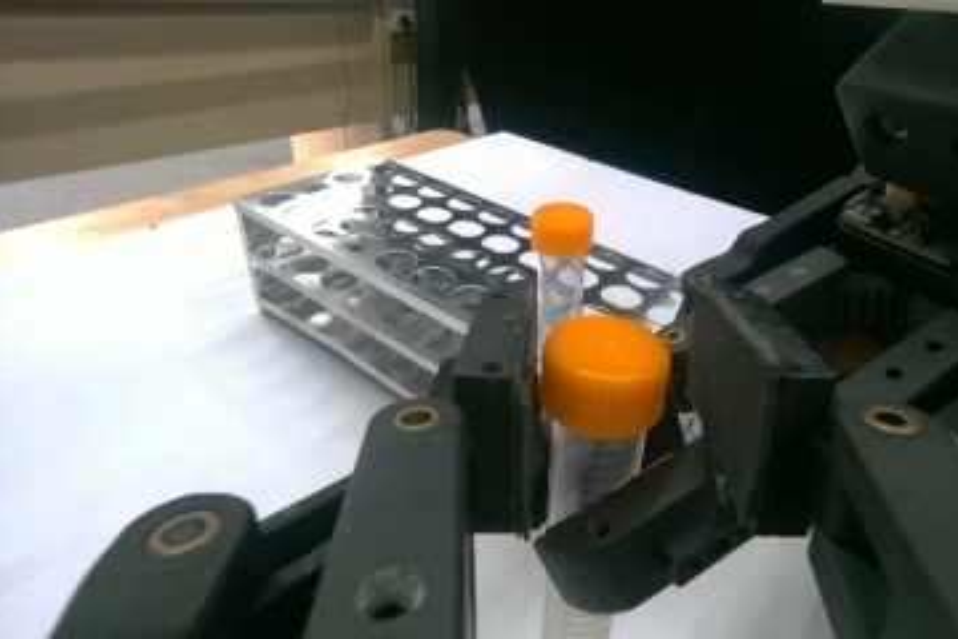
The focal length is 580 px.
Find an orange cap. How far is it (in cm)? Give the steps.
Location: (605, 376)
Opposite edges: (541, 378), (666, 378)
Apparent size = 666 - 541 = 125 px
Physical size ≈ 2.0 cm
Distance from the camera = focal length * physical size / apparent size = 580 * 2.0 / 125 = 9.3 cm
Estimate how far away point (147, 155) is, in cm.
137.5
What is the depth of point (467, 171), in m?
0.577
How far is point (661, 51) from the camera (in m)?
1.143
